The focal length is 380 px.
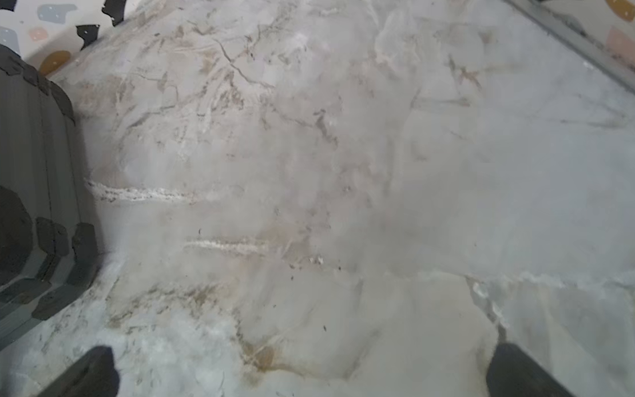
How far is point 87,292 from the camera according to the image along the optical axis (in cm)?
30.2

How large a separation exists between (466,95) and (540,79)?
0.153 feet

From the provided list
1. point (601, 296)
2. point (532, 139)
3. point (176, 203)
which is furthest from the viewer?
point (176, 203)

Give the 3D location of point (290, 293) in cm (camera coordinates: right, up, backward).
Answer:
(-1.8, -5.5, -25.6)

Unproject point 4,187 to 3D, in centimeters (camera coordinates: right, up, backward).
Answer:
(-20.2, 0.7, -24.2)

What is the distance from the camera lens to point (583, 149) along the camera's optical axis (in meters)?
0.23

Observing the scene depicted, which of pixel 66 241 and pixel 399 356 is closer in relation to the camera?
pixel 399 356

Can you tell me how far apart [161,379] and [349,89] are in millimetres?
229

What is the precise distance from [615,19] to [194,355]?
0.36 meters

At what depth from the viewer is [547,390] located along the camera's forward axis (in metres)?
0.08

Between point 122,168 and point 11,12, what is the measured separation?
0.23 m

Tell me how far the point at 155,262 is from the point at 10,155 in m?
0.12

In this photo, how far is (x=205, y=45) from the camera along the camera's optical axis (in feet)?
1.18

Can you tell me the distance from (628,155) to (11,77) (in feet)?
1.46

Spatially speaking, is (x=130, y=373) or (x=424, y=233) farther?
(x=130, y=373)

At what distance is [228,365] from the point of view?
252mm

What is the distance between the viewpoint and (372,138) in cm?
27.5

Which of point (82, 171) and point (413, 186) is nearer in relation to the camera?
point (413, 186)

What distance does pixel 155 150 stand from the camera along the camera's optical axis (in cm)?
33.2

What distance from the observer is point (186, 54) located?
1.191 ft

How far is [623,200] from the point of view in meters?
0.22

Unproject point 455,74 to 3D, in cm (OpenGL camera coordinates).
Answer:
(10.0, 8.4, -27.2)

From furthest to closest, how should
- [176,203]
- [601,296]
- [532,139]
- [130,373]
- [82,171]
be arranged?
[82,171] > [176,203] > [130,373] > [532,139] > [601,296]
